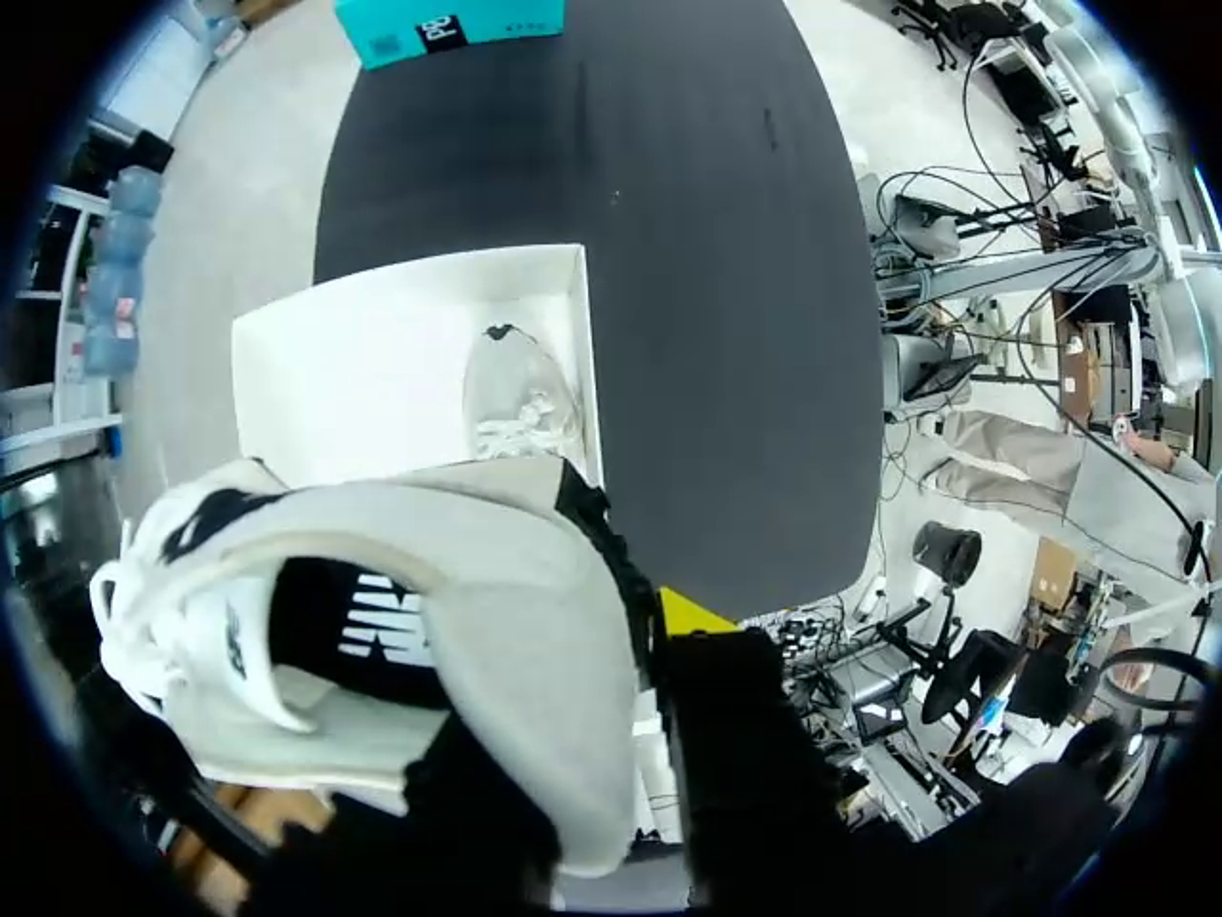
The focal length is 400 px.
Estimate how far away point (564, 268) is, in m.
0.294
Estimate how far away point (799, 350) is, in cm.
43.3
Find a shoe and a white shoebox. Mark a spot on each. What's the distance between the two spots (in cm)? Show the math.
Shoe: at (520, 405), depth ≈ 32.3 cm
White shoebox: at (350, 367), depth ≈ 35.3 cm
Gap in the image plane ≈ 21.2 cm
Depth gap = 35.3 − 32.3 = 3.0 cm
Distance = √(gap in the image plane² + depth gap²) = √(21.2² + 3.0²) = 21.4 cm
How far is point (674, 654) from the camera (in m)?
0.080
